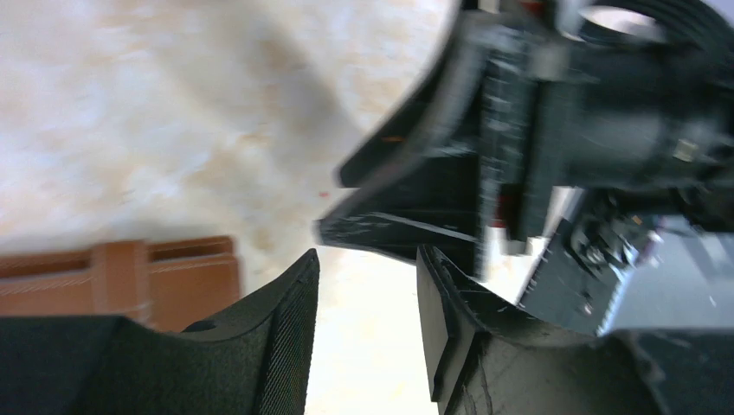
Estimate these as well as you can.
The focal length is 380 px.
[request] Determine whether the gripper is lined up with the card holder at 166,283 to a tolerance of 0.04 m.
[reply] No
